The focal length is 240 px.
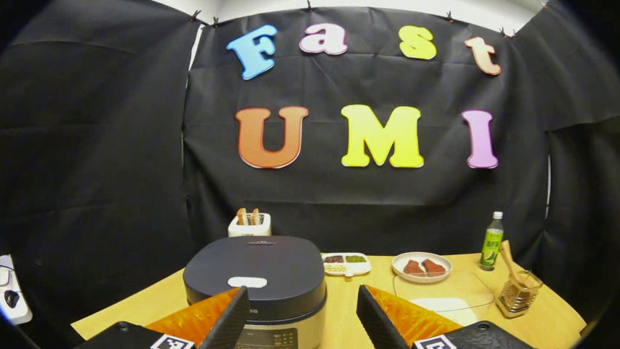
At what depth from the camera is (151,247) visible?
28.76 inches

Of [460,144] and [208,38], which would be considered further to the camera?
[208,38]

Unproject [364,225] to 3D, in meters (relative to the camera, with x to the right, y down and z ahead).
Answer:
(0.221, 0.235, 0.898)

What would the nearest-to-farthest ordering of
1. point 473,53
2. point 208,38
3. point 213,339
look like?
point 213,339 → point 473,53 → point 208,38

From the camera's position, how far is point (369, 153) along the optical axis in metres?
0.906

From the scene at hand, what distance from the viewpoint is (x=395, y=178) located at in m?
0.887

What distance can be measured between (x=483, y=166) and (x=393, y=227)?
49.8 centimetres

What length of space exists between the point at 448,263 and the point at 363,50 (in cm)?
101.0

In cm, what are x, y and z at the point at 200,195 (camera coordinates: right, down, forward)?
(-49.1, 9.9, 94.3)

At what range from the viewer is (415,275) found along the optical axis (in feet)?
1.769

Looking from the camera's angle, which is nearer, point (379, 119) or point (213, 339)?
point (213, 339)

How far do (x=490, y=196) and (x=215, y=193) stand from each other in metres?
1.210

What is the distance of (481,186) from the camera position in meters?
0.790

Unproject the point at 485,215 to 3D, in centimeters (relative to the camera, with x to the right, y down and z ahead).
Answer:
(77.3, 18.7, 78.1)

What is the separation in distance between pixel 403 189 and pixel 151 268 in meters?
1.114

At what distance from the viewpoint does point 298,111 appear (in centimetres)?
93.4

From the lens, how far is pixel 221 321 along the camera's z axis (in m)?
0.083

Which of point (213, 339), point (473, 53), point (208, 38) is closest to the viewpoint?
point (213, 339)

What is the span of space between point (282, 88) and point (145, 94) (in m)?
0.597

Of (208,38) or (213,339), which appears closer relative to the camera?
(213,339)

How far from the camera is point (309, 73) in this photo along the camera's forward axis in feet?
3.033

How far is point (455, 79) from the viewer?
2.662ft

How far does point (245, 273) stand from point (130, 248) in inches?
28.72
